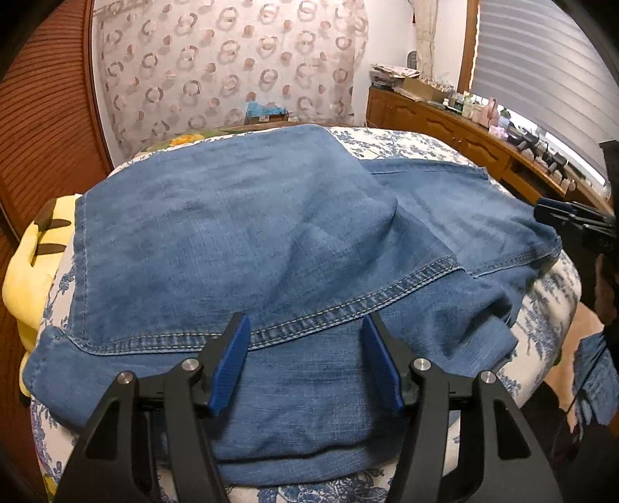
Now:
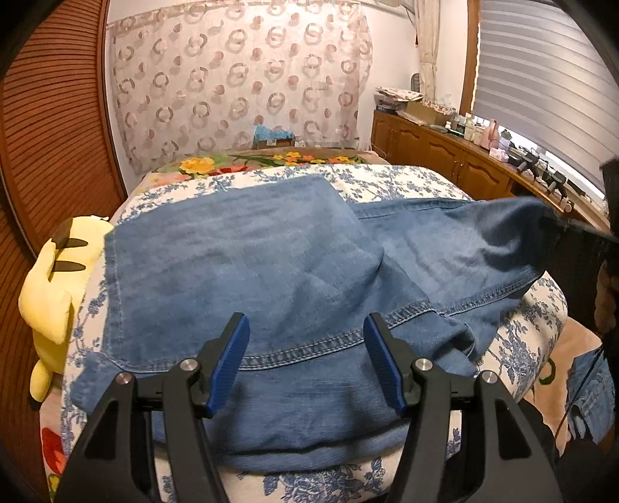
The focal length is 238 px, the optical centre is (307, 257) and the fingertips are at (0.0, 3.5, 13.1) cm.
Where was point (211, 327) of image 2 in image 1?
[186, 295]
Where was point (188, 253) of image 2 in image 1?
[163, 207]
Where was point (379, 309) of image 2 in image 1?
[397, 268]
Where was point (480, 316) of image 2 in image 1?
[507, 279]
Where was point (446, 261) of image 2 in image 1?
[462, 221]
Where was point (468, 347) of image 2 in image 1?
[506, 314]
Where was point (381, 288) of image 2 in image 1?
[398, 243]
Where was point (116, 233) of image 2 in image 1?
[87, 196]
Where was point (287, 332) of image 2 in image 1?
[282, 299]
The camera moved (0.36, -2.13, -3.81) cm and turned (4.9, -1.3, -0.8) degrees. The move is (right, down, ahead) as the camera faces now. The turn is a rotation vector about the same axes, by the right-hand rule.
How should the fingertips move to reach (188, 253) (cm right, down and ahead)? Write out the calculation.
Same point in image 1: (163, 207)
Lens distortion: too large to triangulate
Depth ≈ 19.8 cm
Right of the camera ≈ -10.9 cm
Down from the camera ≈ -0.3 cm
From the fingertips = (right, down, depth) - fingertips = (-10.9, -0.3, 19.8) - (0.0, 3.5, 13.1) = (-10.9, -3.8, 6.7) cm
If I closed now, would that point be between the fingertips? no
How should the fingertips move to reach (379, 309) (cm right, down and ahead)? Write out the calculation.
Same point in image 1: (397, 268)
Lens distortion: small
Corrected for the turn = (397, 268) rotated by (-4.9, 1.3, 0.8) degrees = (404, 290)
Parallax in x = 404 - 379 = 25 px
Pixels from centre = 404 - 307 = 97 px
Depth = (focal length · move right - pixels from centre · move ahead) / parallax = (238 · 0.36 - 97 · (-3.81)) / 25 = (85.68 - (-369.57)) / 25 = 455.25 / 25 = 18.2 cm
Right of the camera ≈ 5.8 cm
Down from the camera ≈ 4.2 cm
From the fingertips = (right, down, depth) - fingertips = (5.8, 4.2, 18.2) - (0.0, 3.5, 13.1) = (5.8, 0.7, 5.1) cm
If I closed now, would that point be between the fingertips? no
